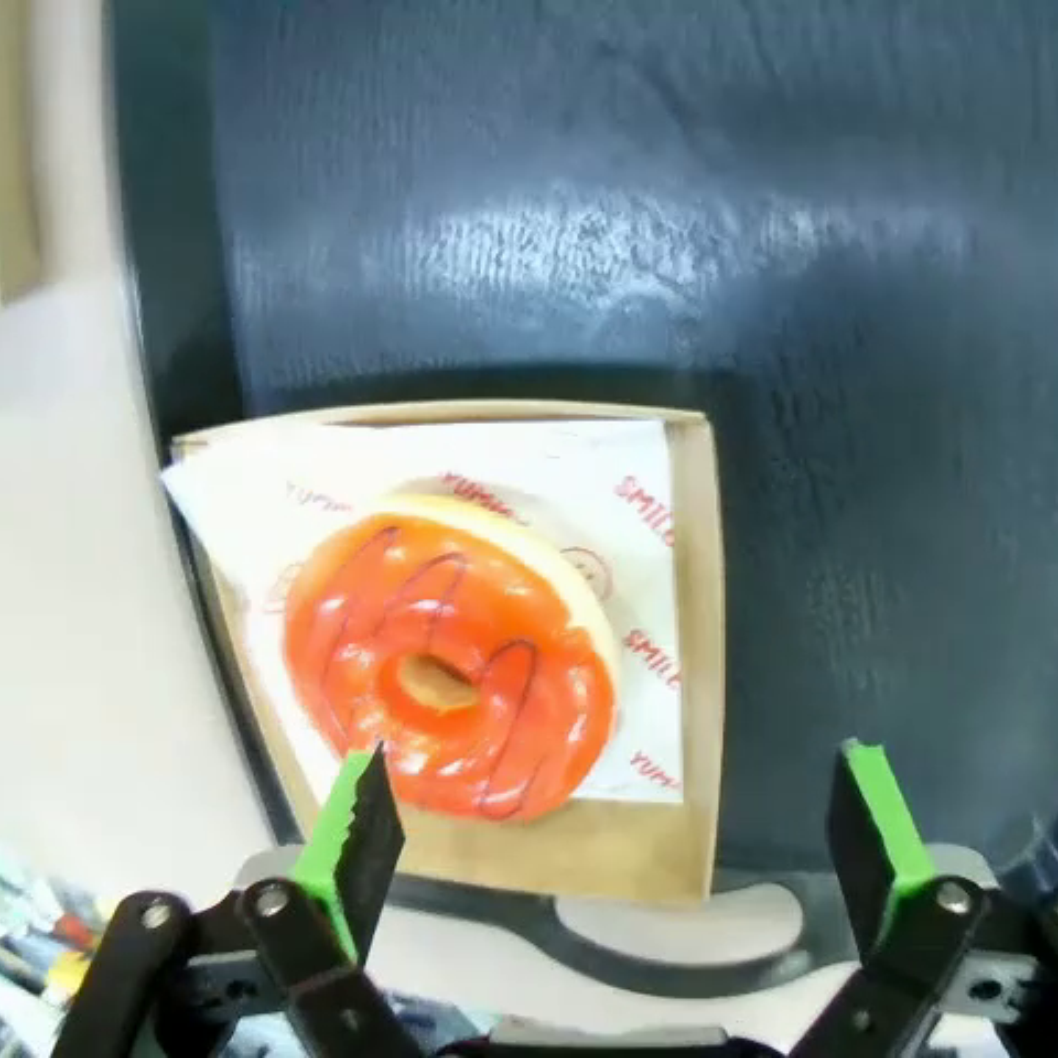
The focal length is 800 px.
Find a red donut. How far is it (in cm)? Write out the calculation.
Position in the image: (532, 640)
Edge pixels: (308, 568), (587, 773)
Apparent size = √((587 − 308)² + (773 − 568)²) = 346 px
Real size ≈ 8.8 cm
Depth = focal length × real size / apparent size = 800 × 8.8 / 346 = 20.3 cm
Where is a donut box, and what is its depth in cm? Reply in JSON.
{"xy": [704, 664], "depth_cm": 18.6}
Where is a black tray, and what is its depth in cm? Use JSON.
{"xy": [948, 331], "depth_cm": 17.2}
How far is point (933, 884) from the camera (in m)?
0.097
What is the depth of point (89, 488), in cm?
24.4
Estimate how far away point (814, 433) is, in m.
0.189
